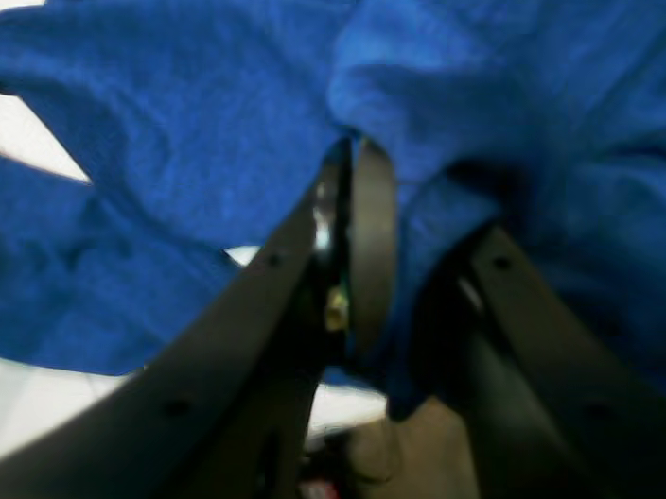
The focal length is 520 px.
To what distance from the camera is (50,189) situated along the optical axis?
0.683ft

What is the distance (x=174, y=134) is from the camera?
0.174 metres

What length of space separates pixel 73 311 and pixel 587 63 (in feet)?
0.653

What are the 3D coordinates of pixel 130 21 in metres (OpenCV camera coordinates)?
(-0.065, -0.074, 0.172)

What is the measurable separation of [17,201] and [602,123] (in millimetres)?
213

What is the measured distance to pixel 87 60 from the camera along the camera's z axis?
0.576ft

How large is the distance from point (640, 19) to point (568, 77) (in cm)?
2.7

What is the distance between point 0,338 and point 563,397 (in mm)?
236

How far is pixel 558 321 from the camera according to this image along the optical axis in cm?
6.9

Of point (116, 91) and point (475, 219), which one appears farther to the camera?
point (116, 91)

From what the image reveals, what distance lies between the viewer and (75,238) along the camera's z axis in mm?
198

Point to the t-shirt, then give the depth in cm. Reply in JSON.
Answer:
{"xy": [177, 100], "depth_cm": 17.4}

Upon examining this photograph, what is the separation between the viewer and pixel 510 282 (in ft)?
0.258

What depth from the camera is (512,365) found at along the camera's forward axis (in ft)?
0.213

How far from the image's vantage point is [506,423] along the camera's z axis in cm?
6.9

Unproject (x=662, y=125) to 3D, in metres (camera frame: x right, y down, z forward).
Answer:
(0.096, -0.036, 0.140)

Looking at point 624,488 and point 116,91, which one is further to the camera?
point 116,91

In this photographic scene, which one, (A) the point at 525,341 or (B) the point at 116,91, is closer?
(A) the point at 525,341
